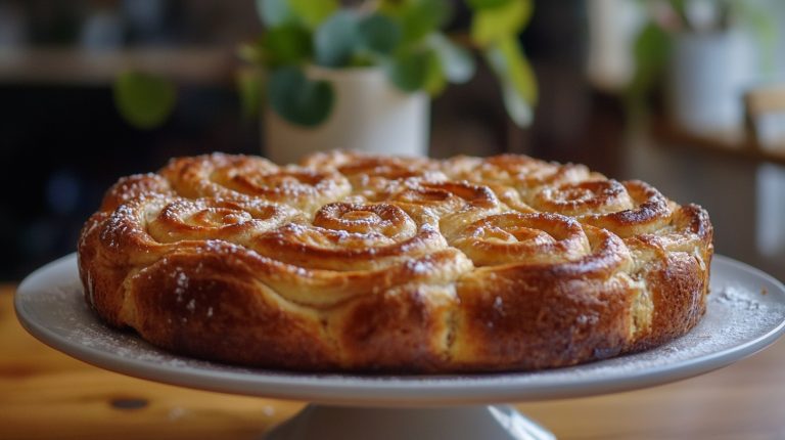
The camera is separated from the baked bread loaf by 66 cm.
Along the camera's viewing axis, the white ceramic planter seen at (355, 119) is 100 cm out.
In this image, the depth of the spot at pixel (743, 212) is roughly 141 cm.
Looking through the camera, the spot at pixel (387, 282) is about 65 cm away.
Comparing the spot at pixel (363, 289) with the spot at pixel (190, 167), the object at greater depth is the spot at pixel (190, 167).
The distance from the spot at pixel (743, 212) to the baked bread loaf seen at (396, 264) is 81 cm.
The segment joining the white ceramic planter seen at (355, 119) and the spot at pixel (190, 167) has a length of 23 cm.
